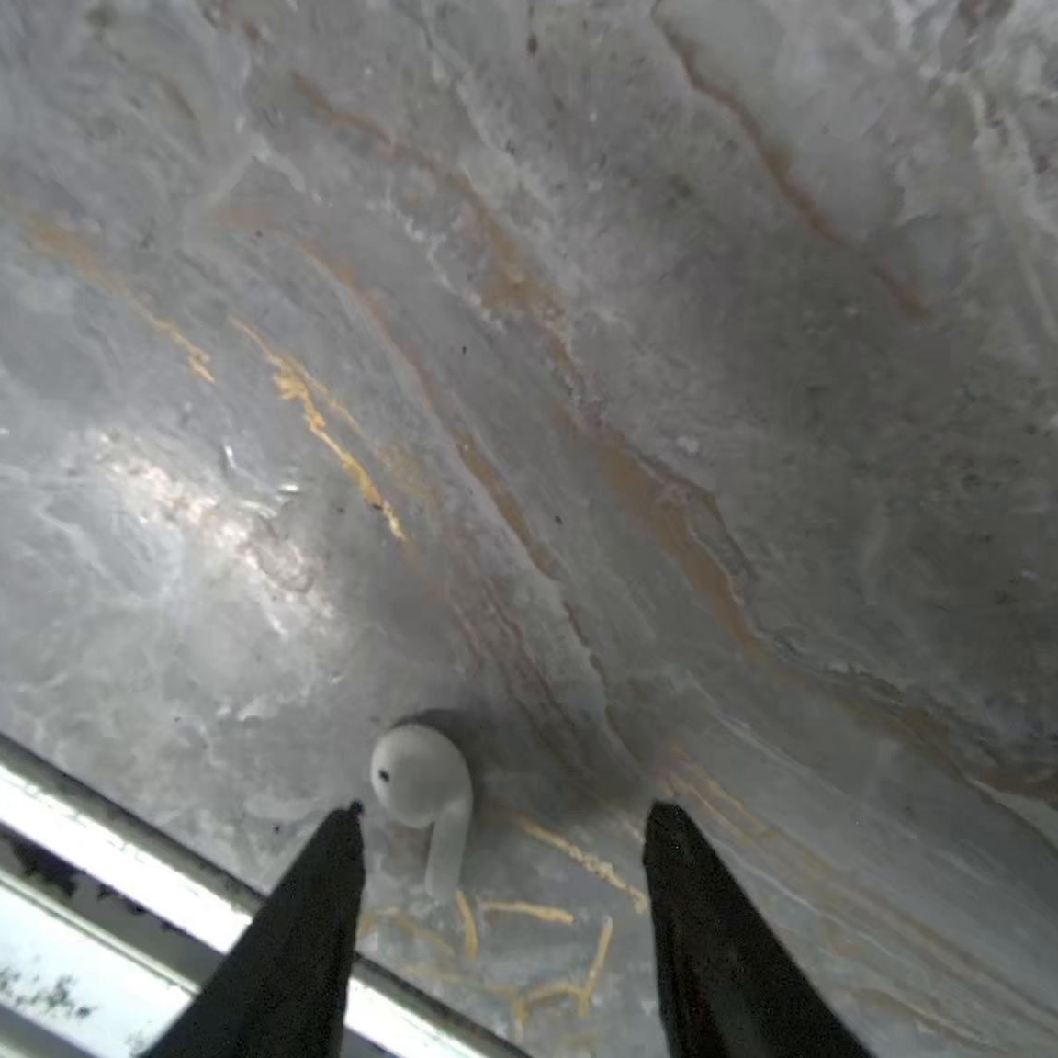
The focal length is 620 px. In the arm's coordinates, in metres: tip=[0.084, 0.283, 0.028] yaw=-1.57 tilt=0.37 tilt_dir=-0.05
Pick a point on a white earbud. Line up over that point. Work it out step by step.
White earbud: pixel (420, 787)
Going straight down, the gripper lands at: (498, 766)
Offset right in the image ≈ -0.015 m
Offset up in the image ≈ -0.003 m
Image right, in the arm's axes = (cos(yaw), sin(yaw)) = (cos(-1.57), sin(-1.57)) = (0.001, -1.000)
Image up, in the arm's axes = (-sin(yaw), cos(yaw)) = (1.000, 0.001)
Move = offset right * image right + offset up * image up = -0.015 * (0.001, -1.000) + (-0.003) * (1.000, 0.001) = (-0.003, 0.015) m
Target = tip + move = (0.084, 0.283) + (-0.003, 0.015) = (0.081, 0.298) m
Distance to move = sqrt((-0.003)^2 + 0.015^2) = 0.015 m
Already lined up (within 0.02 m)? 0.015 < 0.02, so yes
